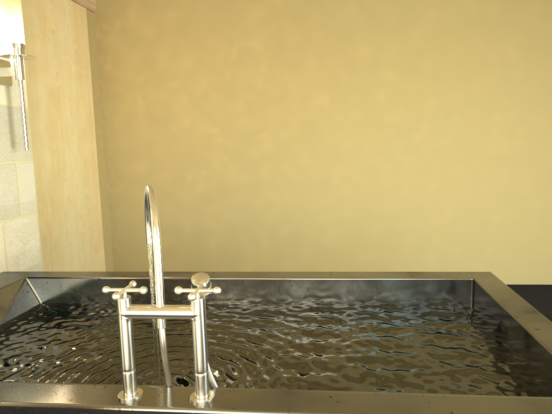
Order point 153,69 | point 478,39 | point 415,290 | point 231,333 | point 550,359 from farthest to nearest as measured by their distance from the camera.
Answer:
1. point 153,69
2. point 478,39
3. point 415,290
4. point 231,333
5. point 550,359

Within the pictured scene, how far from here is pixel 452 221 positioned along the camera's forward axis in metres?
4.18

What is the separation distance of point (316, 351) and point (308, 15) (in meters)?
3.31

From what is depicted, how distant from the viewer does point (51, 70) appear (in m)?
3.61

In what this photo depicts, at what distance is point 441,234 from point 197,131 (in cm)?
237

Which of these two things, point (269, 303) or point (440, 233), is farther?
point (440, 233)

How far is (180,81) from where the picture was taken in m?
4.30

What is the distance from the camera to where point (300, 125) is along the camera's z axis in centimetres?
423

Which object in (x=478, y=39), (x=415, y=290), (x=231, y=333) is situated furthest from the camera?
(x=478, y=39)

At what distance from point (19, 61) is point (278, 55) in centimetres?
220

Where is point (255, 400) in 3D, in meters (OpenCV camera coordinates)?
(-0.04, 0.43, 1.02)

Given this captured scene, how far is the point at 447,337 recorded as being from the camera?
1587mm

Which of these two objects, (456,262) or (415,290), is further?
(456,262)

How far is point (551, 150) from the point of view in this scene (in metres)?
4.02

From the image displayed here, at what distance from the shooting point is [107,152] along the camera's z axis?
4.46m

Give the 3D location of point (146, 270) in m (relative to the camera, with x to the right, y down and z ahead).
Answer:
(-1.23, 0.68, 4.56)

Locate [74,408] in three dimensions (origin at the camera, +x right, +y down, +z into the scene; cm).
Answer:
(-43, 45, 103)

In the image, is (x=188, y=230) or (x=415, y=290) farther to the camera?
(x=188, y=230)

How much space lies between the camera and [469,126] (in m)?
4.07

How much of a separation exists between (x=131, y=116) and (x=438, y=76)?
9.00 ft

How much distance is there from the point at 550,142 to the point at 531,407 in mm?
3641

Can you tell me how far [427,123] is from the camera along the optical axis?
4.11 meters

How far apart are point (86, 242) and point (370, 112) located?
2678 millimetres
